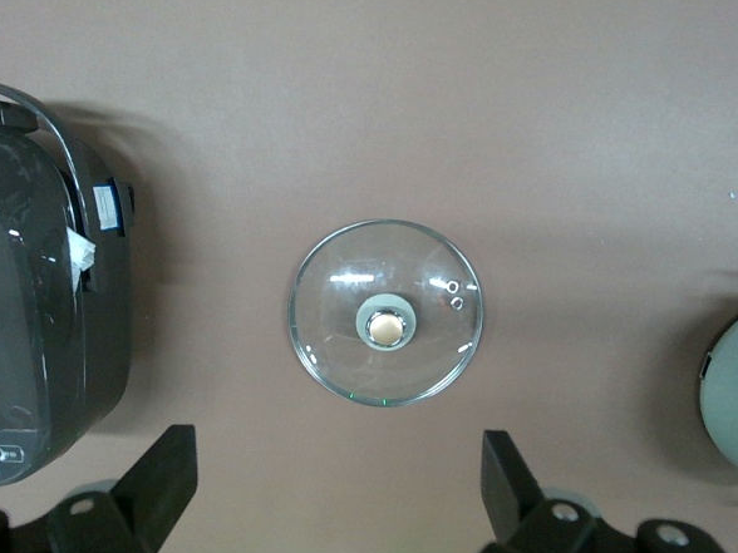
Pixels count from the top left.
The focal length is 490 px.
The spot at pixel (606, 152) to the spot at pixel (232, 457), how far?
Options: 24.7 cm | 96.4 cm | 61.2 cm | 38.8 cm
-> 61.2 cm
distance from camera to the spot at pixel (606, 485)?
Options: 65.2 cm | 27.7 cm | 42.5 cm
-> 65.2 cm
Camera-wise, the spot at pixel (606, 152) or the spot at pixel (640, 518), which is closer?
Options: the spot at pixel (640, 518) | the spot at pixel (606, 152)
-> the spot at pixel (606, 152)
